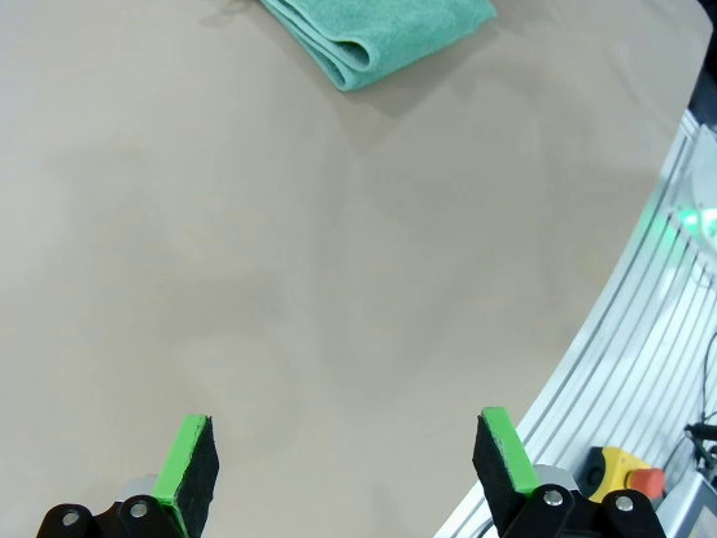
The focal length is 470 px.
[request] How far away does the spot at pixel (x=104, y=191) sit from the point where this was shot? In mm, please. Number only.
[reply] 294
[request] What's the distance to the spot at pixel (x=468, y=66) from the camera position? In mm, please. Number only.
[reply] 385
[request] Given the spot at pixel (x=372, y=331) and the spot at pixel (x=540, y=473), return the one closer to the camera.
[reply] spot at pixel (x=540, y=473)
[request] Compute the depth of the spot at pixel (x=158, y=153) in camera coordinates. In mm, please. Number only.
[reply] 308
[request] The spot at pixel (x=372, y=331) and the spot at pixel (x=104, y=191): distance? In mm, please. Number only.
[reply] 216
